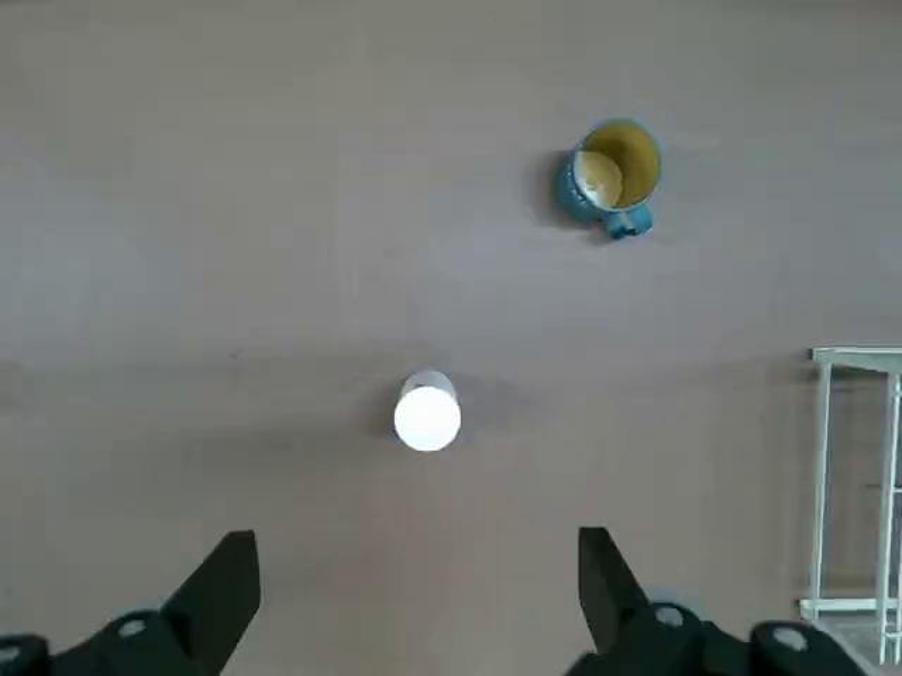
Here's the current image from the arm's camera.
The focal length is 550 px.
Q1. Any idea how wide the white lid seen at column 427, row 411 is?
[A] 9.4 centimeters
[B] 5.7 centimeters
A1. B

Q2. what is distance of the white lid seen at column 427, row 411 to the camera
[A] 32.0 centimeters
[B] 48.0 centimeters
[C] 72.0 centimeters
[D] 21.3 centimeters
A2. B

